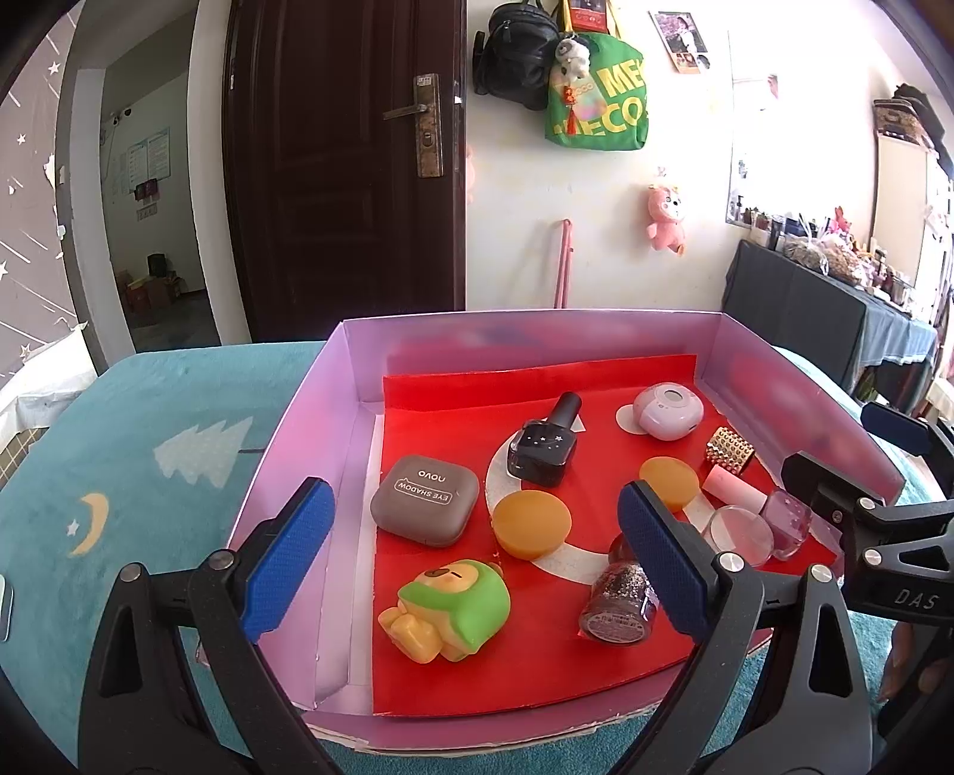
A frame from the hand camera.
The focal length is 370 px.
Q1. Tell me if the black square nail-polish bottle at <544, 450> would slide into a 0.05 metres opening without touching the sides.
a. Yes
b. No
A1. a

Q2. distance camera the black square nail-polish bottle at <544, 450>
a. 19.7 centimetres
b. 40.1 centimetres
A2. a

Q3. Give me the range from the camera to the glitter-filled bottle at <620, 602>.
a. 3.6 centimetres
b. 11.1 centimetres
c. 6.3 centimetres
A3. b

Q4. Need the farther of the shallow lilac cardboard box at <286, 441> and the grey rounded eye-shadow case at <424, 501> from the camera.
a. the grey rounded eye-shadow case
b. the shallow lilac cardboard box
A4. a

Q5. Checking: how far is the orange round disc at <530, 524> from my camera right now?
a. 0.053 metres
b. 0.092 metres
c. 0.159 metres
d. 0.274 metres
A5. c

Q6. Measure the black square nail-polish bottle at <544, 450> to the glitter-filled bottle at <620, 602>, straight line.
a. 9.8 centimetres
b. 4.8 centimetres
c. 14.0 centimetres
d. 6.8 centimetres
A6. a

